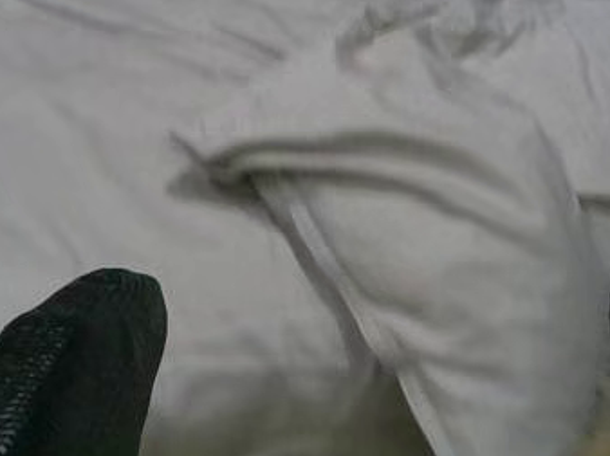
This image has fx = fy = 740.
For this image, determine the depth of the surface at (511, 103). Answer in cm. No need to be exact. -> 40 cm
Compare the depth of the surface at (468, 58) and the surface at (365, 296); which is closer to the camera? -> the surface at (365, 296)
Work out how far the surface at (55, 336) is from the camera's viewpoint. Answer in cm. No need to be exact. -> 8 cm
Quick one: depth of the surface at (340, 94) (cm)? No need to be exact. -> 41 cm
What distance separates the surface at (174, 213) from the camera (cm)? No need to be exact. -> 44 cm
